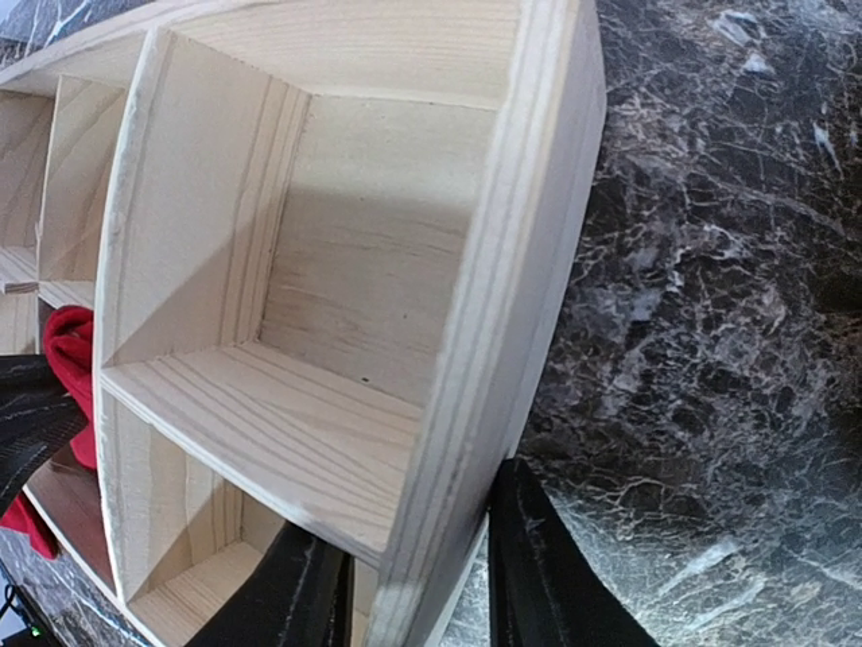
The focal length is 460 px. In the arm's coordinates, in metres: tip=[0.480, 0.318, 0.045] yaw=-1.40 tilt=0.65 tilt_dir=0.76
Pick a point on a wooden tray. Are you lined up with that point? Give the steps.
Wooden tray: pixel (310, 205)
Spot straight below the gripper: (423, 488)
Error right in the image ≈ -0.039 m
Error up in the image ≈ 0.057 m
Image right, in the arm's axes = (cos(yaw), sin(yaw)) = (cos(-1.40), sin(-1.40)) = (0.170, -0.985)
Image up, in the arm's axes = (-sin(yaw), cos(yaw)) = (0.985, 0.170)
Move = error right * image right + error up * image up = -0.039 * (0.170, -0.985) + 0.057 * (0.985, 0.170) = (0.050, 0.048) m
Goal = tip + move = (0.480, 0.318) + (0.050, 0.048) = (0.530, 0.366) m
Distance to move = sqrt(0.050^2 + 0.048^2) = 0.069 m
Lined up (within 0.02 m)? 0.069 >= 0.02, so no
